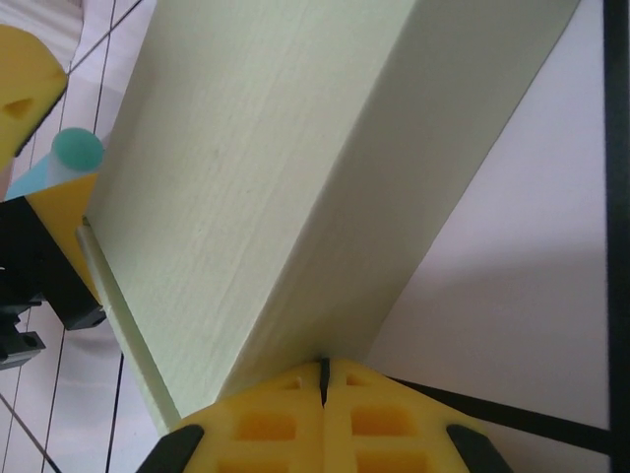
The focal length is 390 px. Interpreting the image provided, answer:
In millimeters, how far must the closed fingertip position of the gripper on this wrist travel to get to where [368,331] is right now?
17

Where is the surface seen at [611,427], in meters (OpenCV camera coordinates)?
(0.049, 0.031, 0.064)

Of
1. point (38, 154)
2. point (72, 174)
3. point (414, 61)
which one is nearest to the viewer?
point (414, 61)

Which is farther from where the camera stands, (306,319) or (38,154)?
(38,154)

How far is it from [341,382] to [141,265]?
67mm

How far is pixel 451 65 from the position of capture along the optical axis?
0.211ft

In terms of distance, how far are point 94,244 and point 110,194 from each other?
0.064ft

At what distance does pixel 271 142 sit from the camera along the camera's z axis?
73mm

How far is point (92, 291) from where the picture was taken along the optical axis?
6.06 inches

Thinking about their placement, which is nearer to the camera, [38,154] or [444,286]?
[444,286]

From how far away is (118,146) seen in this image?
0.133 metres

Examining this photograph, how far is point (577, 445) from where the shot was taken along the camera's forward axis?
6.7 cm

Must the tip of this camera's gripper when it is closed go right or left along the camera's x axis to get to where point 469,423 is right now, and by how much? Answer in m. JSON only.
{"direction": "right", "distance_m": 0.023}

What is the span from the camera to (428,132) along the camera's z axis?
0.228ft

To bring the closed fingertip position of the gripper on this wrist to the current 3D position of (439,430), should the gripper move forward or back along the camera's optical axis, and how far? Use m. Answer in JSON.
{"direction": "back", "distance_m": 0.032}

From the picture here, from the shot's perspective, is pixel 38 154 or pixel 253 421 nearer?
pixel 253 421

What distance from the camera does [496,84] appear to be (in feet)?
0.242

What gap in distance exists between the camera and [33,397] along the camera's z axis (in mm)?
287

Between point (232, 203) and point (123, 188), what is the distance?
67mm

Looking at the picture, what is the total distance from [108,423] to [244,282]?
17.2 centimetres

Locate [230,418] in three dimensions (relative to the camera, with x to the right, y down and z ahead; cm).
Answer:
(-1.4, 3.0, 6.6)

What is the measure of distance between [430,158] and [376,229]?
0.055 feet

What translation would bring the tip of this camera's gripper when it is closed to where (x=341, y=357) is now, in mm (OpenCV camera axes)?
(4, -6, 1)

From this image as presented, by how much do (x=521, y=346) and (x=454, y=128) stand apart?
0.044 metres

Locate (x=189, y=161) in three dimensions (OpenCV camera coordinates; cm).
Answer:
(-3.1, -1.9, 9.5)

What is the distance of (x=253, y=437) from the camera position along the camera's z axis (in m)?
0.068

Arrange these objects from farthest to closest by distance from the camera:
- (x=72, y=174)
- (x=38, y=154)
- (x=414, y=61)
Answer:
(x=38, y=154) → (x=72, y=174) → (x=414, y=61)
